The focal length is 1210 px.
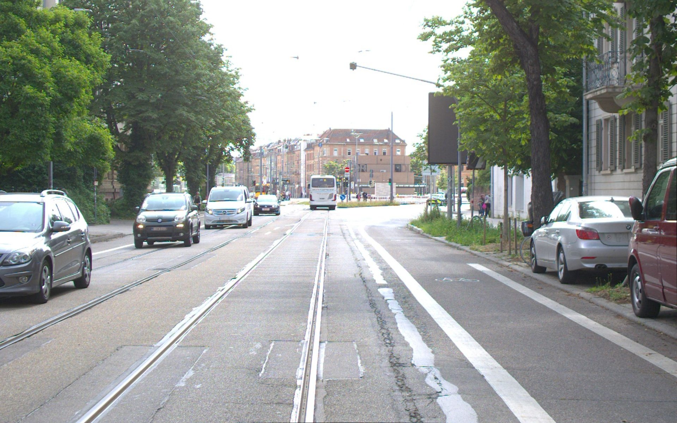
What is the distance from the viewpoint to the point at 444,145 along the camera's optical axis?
5181 centimetres

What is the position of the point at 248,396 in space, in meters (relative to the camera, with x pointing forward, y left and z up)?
(8.97, 0.65, -1.39)

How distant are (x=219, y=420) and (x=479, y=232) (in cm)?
3029

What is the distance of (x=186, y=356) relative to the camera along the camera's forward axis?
1112 cm

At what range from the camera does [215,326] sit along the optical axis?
13.5m

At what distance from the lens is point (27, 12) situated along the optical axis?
42.7 metres

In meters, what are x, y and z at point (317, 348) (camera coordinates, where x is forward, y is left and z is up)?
(12.06, 0.19, -1.40)

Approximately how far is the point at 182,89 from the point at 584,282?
5108 cm

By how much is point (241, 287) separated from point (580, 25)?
995 cm

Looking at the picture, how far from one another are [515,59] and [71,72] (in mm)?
19614

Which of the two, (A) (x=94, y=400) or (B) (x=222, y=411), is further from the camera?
(A) (x=94, y=400)

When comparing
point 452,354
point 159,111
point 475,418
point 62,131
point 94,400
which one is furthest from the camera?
point 159,111

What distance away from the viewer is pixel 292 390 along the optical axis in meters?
9.35

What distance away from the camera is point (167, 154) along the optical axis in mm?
71978

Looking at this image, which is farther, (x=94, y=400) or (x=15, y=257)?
(x=15, y=257)

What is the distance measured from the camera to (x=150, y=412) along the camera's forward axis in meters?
8.22

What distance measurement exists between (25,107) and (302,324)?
2978 centimetres

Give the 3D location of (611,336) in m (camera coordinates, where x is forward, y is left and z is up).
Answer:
(13.29, -3.03, -1.42)

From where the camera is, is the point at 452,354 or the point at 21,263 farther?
the point at 21,263

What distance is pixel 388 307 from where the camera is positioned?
16.0 metres

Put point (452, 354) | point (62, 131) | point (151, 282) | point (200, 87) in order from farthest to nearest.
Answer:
point (200, 87), point (62, 131), point (151, 282), point (452, 354)

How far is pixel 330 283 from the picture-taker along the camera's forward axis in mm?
20366

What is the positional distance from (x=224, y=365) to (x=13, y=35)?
112 feet
